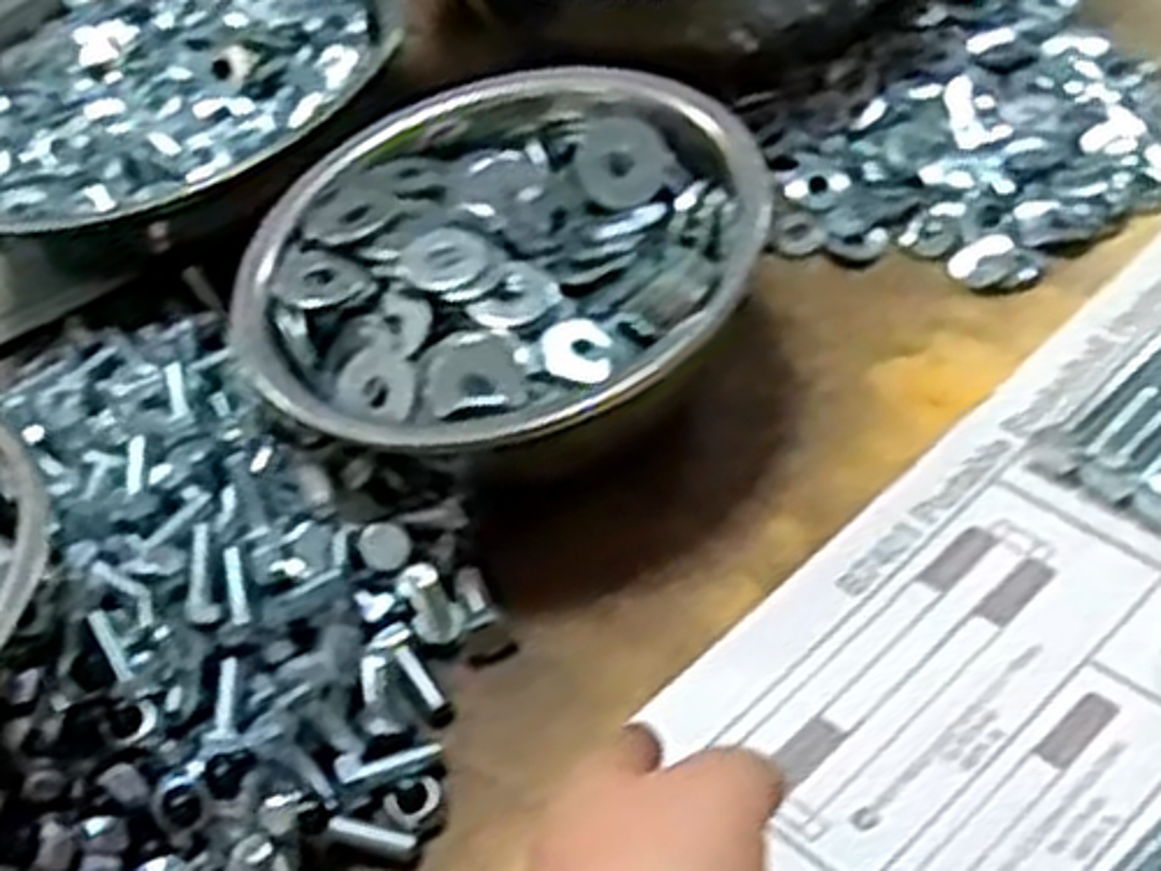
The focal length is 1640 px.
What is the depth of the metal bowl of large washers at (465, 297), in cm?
54.8
